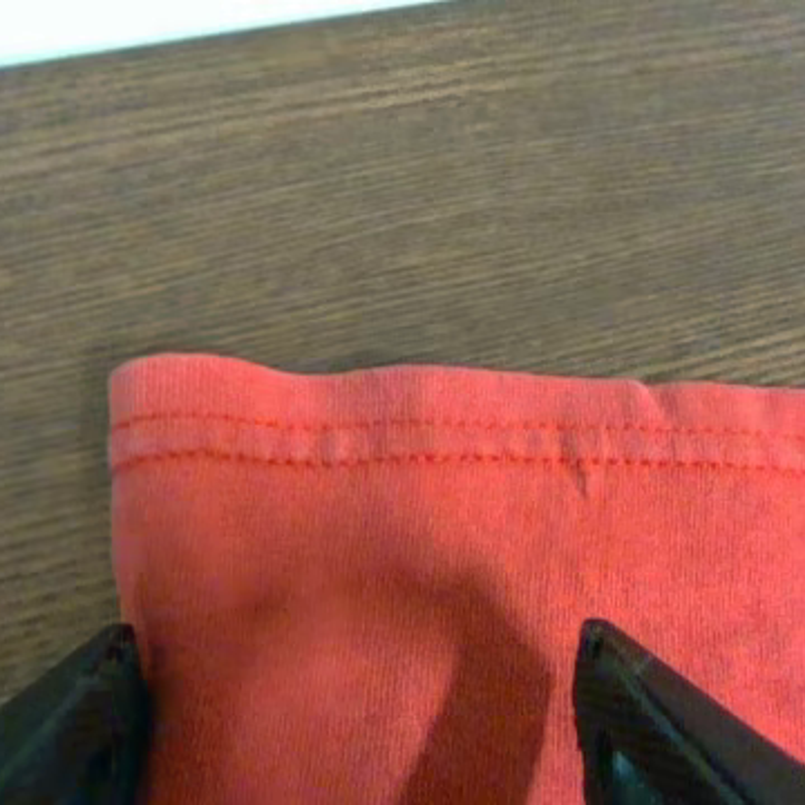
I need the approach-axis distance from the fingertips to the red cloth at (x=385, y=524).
1.8 cm

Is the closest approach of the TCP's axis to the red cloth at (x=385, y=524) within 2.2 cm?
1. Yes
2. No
1

